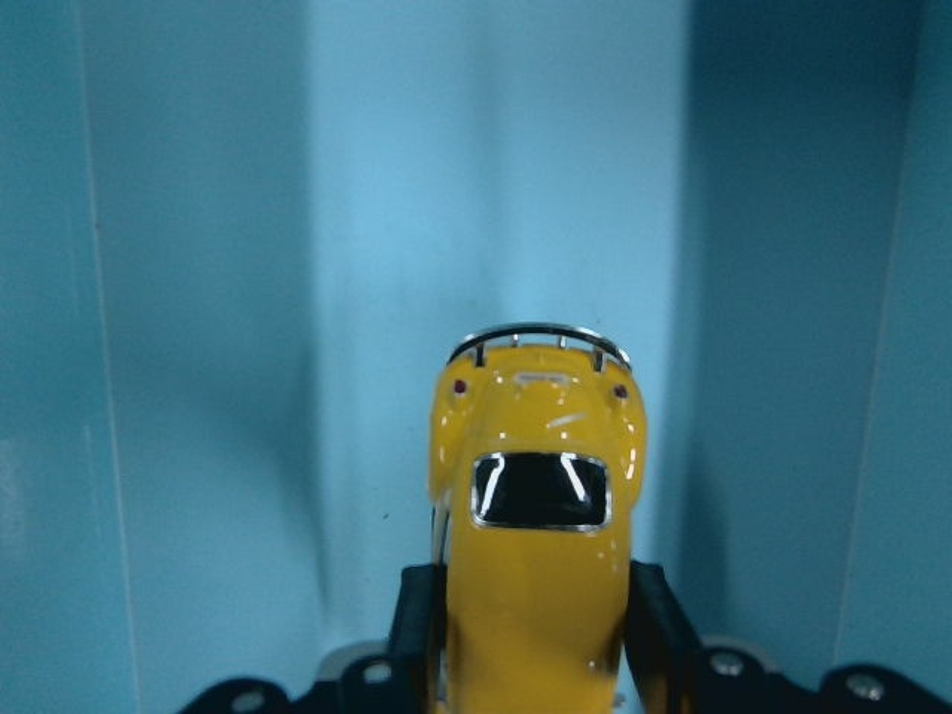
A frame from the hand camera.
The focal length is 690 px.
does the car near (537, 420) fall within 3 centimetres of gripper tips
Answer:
no
